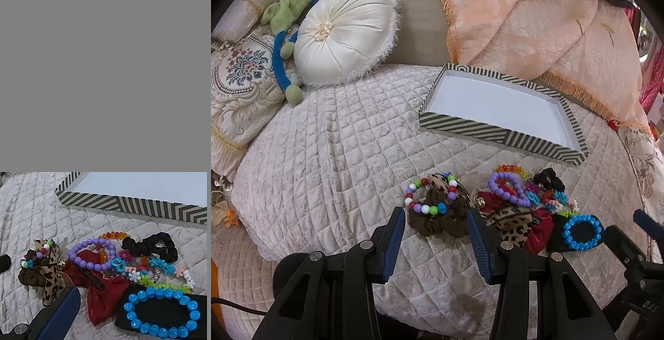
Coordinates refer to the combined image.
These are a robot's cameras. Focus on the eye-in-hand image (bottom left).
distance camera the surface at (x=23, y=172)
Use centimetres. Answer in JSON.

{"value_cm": 60.6}

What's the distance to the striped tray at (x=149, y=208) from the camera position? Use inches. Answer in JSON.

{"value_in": 10.8}

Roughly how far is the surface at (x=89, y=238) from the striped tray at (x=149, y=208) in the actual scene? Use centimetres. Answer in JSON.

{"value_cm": 10.1}

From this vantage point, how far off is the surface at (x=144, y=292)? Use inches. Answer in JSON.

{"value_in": 7.3}

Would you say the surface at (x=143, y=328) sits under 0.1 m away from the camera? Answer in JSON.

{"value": false}

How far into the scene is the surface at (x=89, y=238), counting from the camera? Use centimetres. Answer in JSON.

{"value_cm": 28.1}

